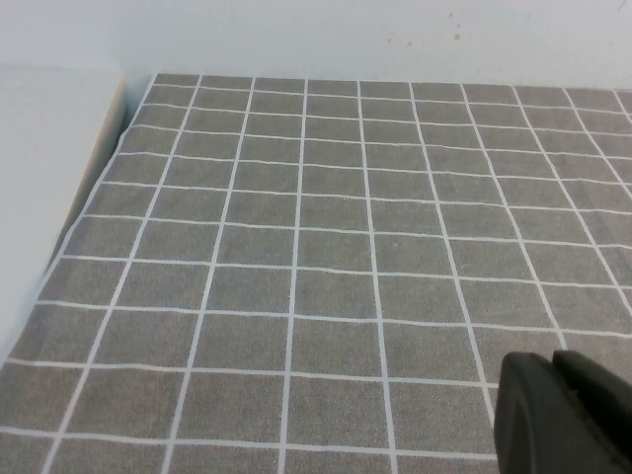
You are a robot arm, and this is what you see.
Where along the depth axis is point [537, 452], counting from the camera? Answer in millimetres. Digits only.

79

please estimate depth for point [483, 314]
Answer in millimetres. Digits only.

334

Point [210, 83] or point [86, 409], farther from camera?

point [210, 83]

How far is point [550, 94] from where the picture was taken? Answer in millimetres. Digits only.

562

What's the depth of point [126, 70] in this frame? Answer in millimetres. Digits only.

557

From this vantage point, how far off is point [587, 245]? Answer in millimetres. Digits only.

390

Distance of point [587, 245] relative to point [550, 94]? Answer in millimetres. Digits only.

228

